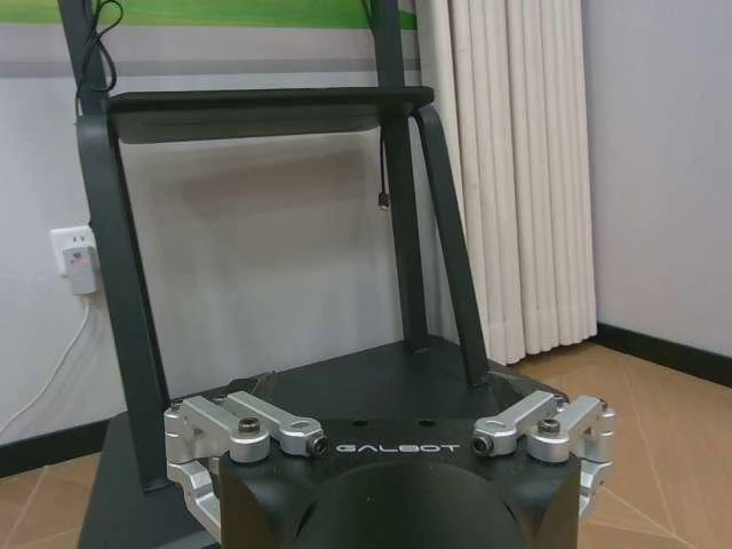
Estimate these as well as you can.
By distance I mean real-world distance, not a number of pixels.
What's the straight distance from the spot at (x=150, y=251) over to the spot at (x=357, y=68)?
Answer: approx. 56.5 cm
Measure the spot at (x=482, y=142) to the spot at (x=271, y=148), straight line.
Answer: approx. 42.9 cm
please estimate depth for the spot at (x=150, y=251)
Answer: approx. 85.1 cm
Camera distance of the spot at (x=357, y=68)?
Answer: approx. 94.4 cm
So is the spot at (x=323, y=37) further from the camera than 200 cm, would you say? Return a boolean.
Answer: false
